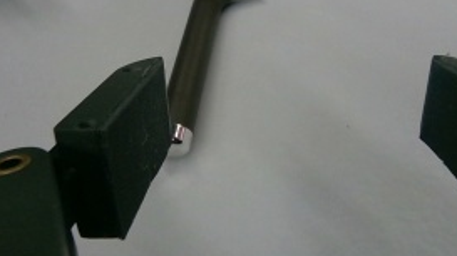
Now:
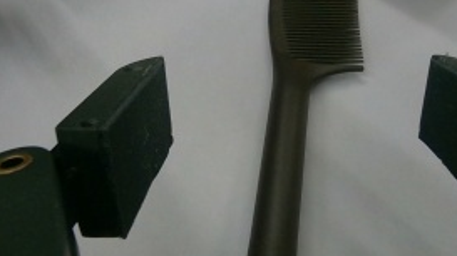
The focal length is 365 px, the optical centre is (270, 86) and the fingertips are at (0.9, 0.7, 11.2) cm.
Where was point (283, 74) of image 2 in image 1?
out of view
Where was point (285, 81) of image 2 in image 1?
[201, 0]
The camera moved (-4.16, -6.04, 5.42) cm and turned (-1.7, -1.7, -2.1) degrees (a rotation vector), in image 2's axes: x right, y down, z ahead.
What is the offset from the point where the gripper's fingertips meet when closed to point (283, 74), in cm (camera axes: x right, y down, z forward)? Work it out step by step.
Same point in image 1: out of view, so can't triangulate
Depth by eye: about 17.9 cm
Right of the camera = (x - centre x) * depth / focal length = (283 - 270) * 17.9 / 365 = 0.6 cm
Down from the camera = (y - centre y) * depth / focal length = (74 - 86) * 17.9 / 365 = -0.6 cm
Offset = (right, down, depth) - fingertips = (0.6, -0.6, 17.9) - (0.9, 0.7, 11.2) = (-0.3, -1.3, 6.7) cm
Between the fingers? no
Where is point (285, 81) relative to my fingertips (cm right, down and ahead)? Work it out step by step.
Same point in image 1: (201, 0)
Lens distortion: small
Corrected for the turn = (201, 0) rotated by (1.7, 1.7, 2.1) degrees = (215, -13)
Disparity in y = -13 - 81 = -94 px
Pixels from centre = -13 - 86 = -99 px
Depth = (focal length * move down - pixels from centre * move ahead) / disparity = (365 * (-6.04) - (-99) * 5.42) / (-94) = (-2204.6 - (-536.58)) / (-94) = -1668.02 / (-94) = 17.7 cm
Right of the camera = (x - centre x) * depth / focal length = (285 - 270) * 17.7 / 365 = 0.7 cm
Down from the camera = (y - centre y) * depth / focal length = (81 - 86) * 17.7 / 365 = -0.2 cm
Offset = (right, down, depth) - fingertips = (0.7, -0.2, 17.7) - (0.9, 0.7, 11.2) = (-0.2, -0.9, 6.5) cm
Between the fingers? no
